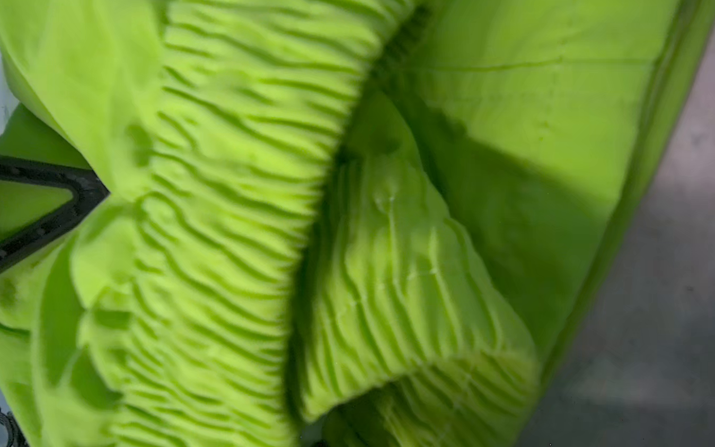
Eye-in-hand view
The spot at pixel x=388, y=358 or the spot at pixel x=118, y=16, farther from camera?
A) the spot at pixel x=388, y=358
B) the spot at pixel x=118, y=16
B
Range to the spot at pixel x=449, y=52?
A) 80 mm
B) 134 mm
C) 225 mm
A
The spot at pixel x=555, y=430: more than 36 mm from the lens or not?
A) No
B) Yes
B
